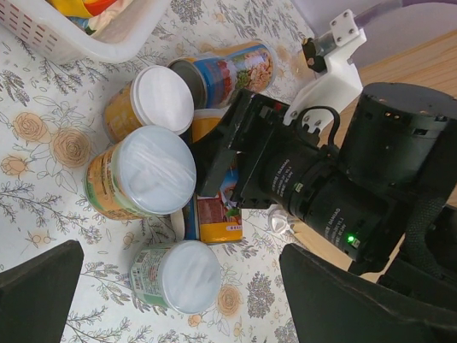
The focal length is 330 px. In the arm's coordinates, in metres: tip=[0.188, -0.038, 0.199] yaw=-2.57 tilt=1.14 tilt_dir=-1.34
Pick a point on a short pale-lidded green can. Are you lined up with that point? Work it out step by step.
Short pale-lidded green can: pixel (175, 275)
Where the gripper would land if lowered vertically: (56, 255)
Error right in the picture ~ 0.086 m
Error up in the picture ~ -0.018 m
Picture right, in the arm's axes = (cos(yaw), sin(yaw)) = (cos(-2.57), sin(-2.57)) = (-0.841, -0.541)
Picture up, in the arm's axes = (-sin(yaw), cos(yaw)) = (0.541, -0.841)
Move = error right * picture right + error up * picture up = 0.086 * (-0.841, -0.541) + (-0.018) * (0.541, -0.841) = (-0.082, -0.031) m
Target = tip + move = (0.188, -0.038) + (-0.082, -0.031) = (0.106, -0.069) m
Distance to move = sqrt((-0.082)**2 + (-0.031)**2) = 0.088 m
Lined up (within 0.02 m)? 0.088 >= 0.02, so no
